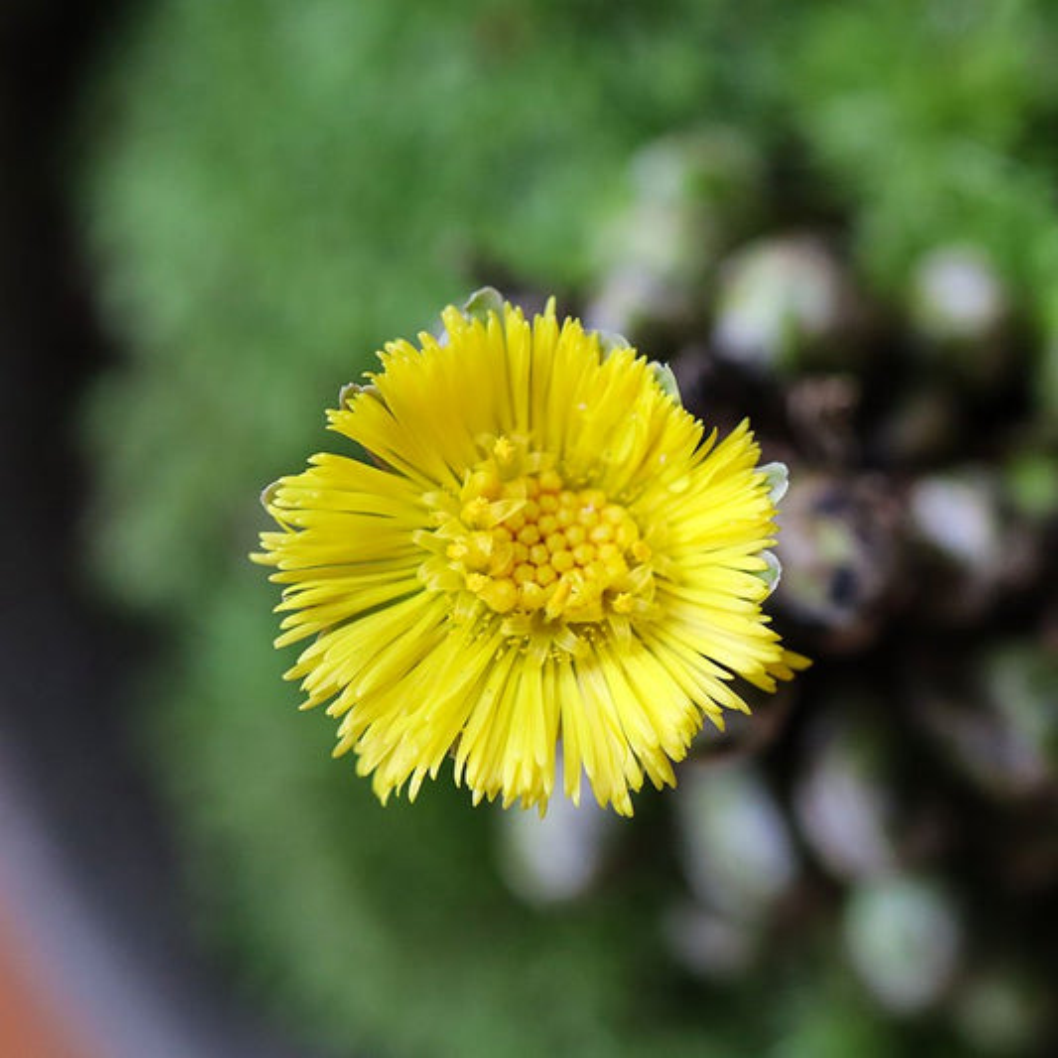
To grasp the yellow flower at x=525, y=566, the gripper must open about 2.5 cm.
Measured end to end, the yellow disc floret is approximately 1.1 cm.
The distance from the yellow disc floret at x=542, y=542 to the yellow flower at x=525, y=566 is 0.2 cm.
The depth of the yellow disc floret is 9.3 cm.
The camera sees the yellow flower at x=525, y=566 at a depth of 9.1 cm.
